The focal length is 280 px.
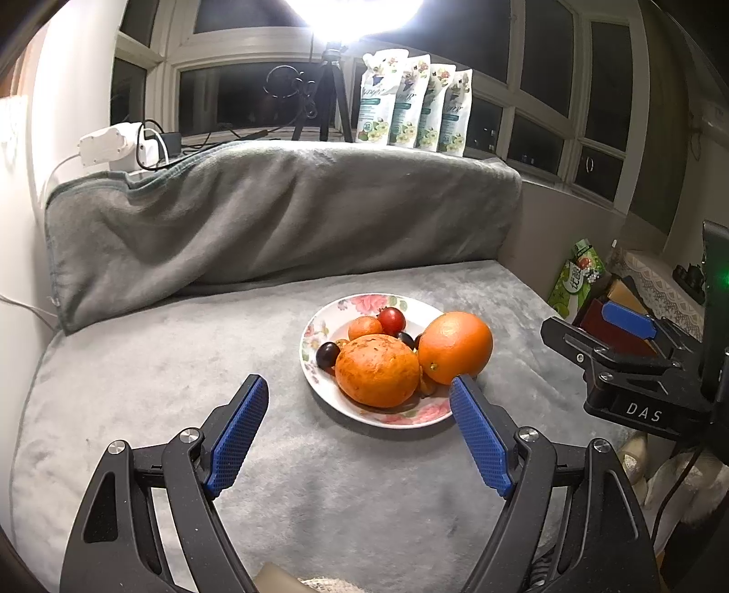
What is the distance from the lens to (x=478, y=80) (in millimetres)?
940

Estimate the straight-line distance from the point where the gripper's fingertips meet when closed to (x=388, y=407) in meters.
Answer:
0.110

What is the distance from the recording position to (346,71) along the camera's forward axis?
816 mm

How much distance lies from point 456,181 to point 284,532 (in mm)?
495

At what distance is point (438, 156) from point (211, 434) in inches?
17.74

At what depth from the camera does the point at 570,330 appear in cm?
13.2

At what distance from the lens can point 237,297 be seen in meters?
0.364

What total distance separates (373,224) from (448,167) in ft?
0.508

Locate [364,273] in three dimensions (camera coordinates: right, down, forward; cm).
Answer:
(0.8, -4.8, 45.3)

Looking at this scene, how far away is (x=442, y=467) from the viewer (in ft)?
0.650

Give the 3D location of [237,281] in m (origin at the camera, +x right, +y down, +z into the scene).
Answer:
(-0.179, -0.032, 0.384)

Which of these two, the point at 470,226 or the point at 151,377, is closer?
the point at 151,377

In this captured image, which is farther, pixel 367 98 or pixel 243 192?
pixel 367 98

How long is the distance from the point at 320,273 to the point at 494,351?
0.271 meters

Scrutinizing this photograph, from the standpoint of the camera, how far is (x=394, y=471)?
7.70 inches

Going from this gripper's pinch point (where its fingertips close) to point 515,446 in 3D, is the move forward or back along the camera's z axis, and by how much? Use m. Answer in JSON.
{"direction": "back", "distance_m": 0.061}

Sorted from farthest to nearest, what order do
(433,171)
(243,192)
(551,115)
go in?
(551,115) → (433,171) → (243,192)

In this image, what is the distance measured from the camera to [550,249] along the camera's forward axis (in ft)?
2.018

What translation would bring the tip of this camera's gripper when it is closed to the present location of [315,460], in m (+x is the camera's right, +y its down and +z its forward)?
(-0.035, 0.092, 0.069)

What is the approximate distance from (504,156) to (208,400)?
164.7 centimetres

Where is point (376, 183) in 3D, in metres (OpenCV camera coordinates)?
(0.024, -0.169, 0.370)

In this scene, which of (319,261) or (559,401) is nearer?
(559,401)

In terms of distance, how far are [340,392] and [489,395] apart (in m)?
0.155

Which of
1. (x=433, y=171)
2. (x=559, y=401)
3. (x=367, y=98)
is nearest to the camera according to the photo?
(x=559, y=401)

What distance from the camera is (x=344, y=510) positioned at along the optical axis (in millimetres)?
166

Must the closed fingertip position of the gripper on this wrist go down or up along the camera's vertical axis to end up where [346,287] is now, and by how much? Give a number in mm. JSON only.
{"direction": "up", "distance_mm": 58}

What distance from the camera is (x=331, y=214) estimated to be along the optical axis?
0.369 meters
